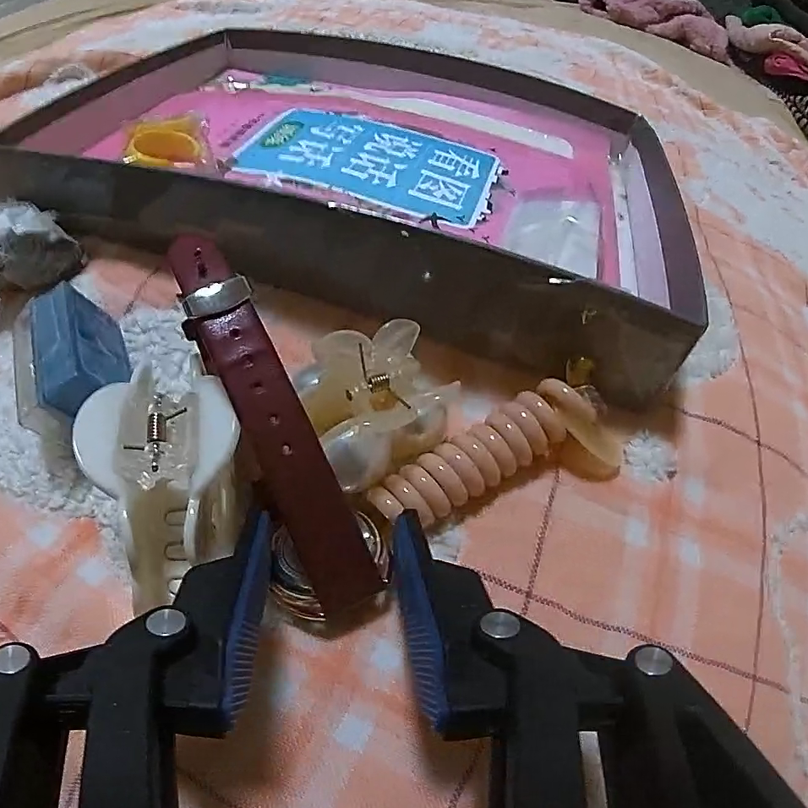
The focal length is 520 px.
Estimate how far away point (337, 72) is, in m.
0.314
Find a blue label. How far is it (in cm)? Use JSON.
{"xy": [404, 171], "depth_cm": 22.9}
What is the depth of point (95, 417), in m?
0.113
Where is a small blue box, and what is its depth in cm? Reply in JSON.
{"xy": [80, 354], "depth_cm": 12.8}
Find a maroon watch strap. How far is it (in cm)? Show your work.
Location: (226, 327)
Edges: (244, 432), (302, 405)
Span in pixels = sqrt((302 - 244)**2 + (432 - 405)**2) = 64 px
Actual span ~ 1.4 cm
Depth = focal length * actual span / span in pixels = 520 * 1.4 / 64 = 11.4 cm
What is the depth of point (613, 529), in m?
0.128
